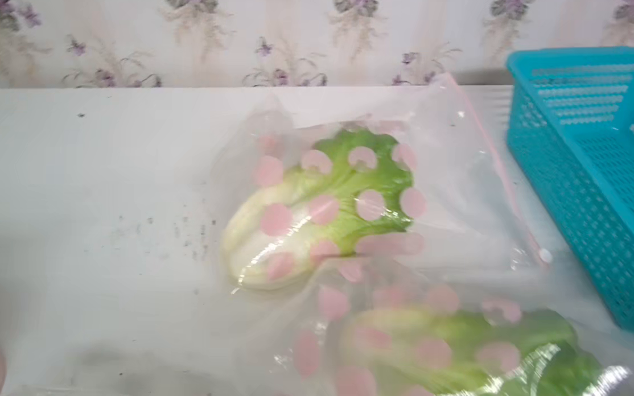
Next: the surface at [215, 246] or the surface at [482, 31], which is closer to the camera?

The surface at [215, 246]

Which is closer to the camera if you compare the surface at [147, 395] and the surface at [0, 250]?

The surface at [147, 395]

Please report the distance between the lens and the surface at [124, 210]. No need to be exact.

434mm

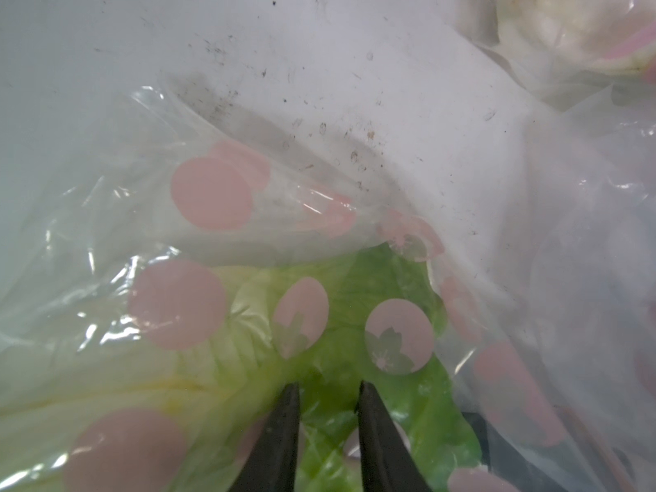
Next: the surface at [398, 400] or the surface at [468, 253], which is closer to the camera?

The surface at [398, 400]

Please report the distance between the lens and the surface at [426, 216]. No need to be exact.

163mm

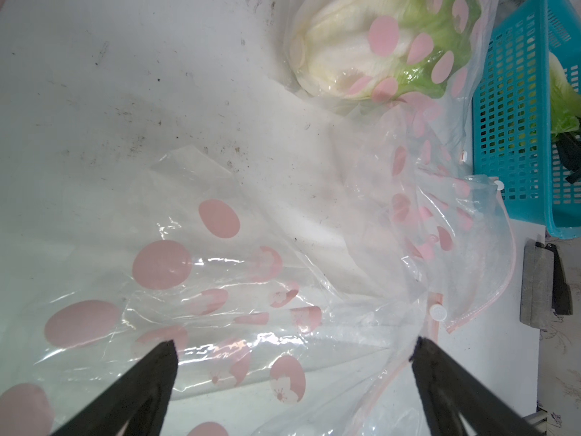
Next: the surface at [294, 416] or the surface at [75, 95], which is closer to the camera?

The surface at [75, 95]

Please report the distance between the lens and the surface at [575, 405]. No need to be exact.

571mm

